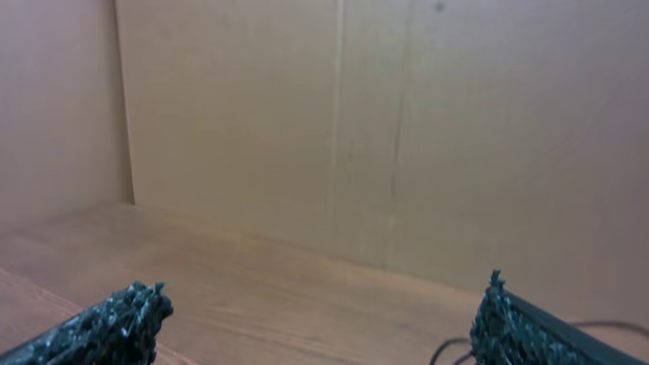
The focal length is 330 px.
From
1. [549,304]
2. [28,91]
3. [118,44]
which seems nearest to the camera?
[549,304]

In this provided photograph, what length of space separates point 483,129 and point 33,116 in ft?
3.44

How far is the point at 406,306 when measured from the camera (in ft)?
1.94

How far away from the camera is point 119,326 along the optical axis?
7.6 centimetres

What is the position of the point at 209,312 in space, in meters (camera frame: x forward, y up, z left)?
(0.558, -0.225, 0.191)

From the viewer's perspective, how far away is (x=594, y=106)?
1.661 feet

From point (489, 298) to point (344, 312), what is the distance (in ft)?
1.70

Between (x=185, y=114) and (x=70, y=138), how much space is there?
0.34m

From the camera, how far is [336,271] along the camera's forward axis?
2.310ft

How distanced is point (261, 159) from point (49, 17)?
653mm

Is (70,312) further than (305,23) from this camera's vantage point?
No

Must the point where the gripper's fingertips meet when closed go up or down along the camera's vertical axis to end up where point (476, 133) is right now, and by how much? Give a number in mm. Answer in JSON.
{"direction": "up", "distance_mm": 120}

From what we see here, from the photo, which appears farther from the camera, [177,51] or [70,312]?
[177,51]

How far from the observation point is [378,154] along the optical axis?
0.67 metres

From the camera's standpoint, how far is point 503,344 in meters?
0.08

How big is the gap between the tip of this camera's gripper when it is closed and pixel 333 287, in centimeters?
57.7

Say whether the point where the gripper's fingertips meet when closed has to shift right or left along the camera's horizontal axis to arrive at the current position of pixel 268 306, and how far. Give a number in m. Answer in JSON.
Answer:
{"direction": "left", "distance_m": 0.093}

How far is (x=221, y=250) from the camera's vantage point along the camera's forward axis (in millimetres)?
774

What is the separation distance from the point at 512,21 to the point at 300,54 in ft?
1.29

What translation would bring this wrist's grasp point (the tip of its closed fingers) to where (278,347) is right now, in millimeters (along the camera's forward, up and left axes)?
(394, -213, 64)

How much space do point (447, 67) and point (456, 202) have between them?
249 mm

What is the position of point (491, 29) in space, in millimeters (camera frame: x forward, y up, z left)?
(544, 252, -283)

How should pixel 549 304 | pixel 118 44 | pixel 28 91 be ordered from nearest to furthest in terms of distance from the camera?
1. pixel 549 304
2. pixel 28 91
3. pixel 118 44

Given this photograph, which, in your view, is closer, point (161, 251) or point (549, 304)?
point (549, 304)

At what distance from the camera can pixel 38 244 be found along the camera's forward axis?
2.532 feet

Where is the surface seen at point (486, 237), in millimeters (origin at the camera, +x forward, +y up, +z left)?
(615, -107, -309)

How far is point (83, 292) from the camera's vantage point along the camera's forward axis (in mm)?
599
